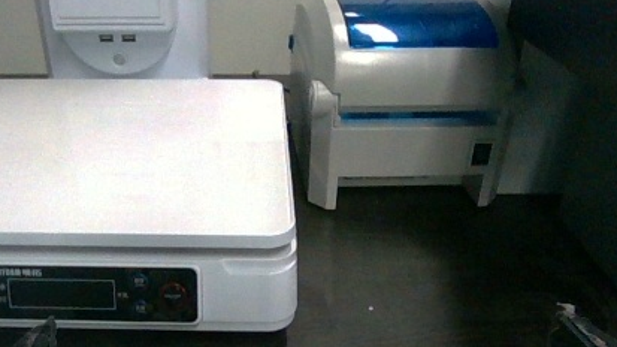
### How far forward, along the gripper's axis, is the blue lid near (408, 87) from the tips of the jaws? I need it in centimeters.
40.4 cm or so.

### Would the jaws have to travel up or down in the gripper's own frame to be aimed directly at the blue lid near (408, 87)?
The gripper should go down.

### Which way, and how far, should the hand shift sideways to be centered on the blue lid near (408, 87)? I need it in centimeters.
It's 12.5 cm to the right.

